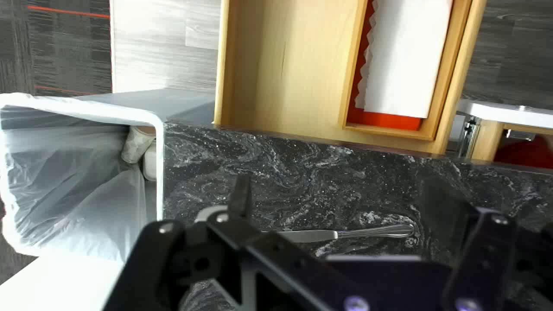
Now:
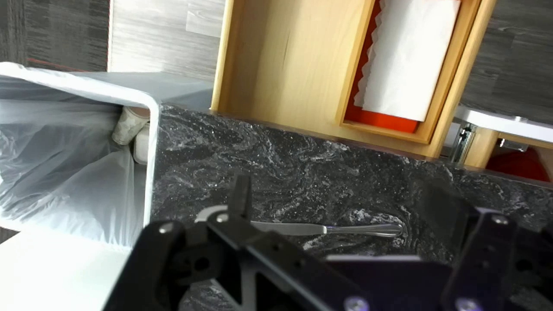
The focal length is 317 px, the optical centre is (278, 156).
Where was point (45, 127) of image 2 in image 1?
[56, 152]
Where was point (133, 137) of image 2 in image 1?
[141, 155]
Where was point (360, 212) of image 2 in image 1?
[370, 215]
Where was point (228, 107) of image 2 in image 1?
[231, 119]
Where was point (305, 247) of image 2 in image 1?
[317, 253]
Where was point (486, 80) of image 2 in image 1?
[489, 70]
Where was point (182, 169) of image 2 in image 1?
[190, 184]
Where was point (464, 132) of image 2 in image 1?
[468, 125]
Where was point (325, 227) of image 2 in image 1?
[335, 232]
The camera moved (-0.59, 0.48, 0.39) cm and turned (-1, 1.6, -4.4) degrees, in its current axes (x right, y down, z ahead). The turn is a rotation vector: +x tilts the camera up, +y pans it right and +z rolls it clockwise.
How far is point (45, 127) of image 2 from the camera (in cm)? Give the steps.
In image 1: (56, 152)
Lens distortion: small
With the camera's turn undone = (56, 152) rotated by (1, -1.6, 4.4) degrees = (44, 129)
Shift in y = 129 - 127 = 2 px, too small to triangulate
Depth ≈ 80.9 cm
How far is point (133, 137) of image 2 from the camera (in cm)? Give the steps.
In image 1: (141, 155)
Lens distortion: small
With the camera's turn undone = (141, 155) rotated by (1, -1.6, 4.4) degrees = (131, 138)
Shift in x = 131 - 133 = -2 px, too small to triangulate
Depth ≈ 110.5 cm
